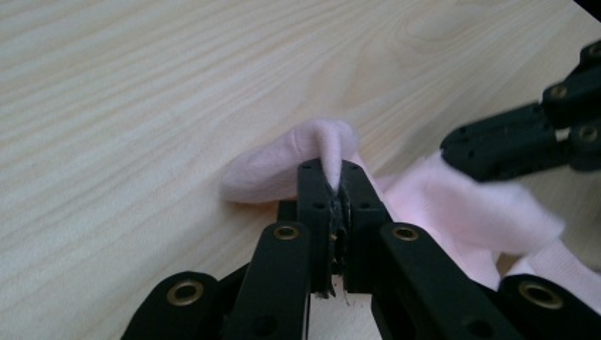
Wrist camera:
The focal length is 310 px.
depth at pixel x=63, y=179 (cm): 11.8
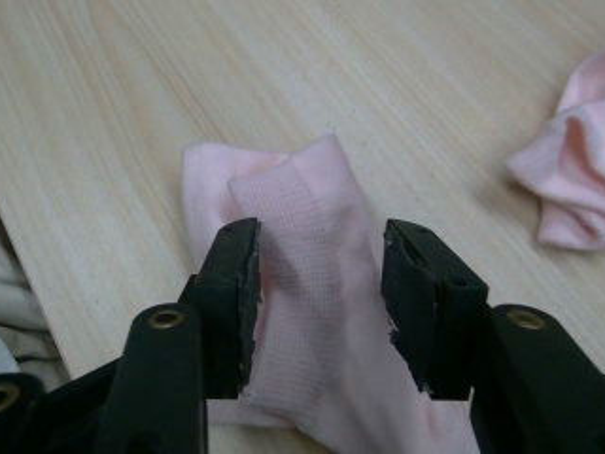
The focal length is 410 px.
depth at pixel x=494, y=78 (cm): 15.7
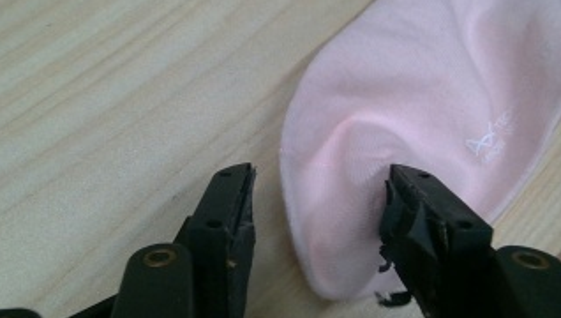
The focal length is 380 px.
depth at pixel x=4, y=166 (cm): 11.0
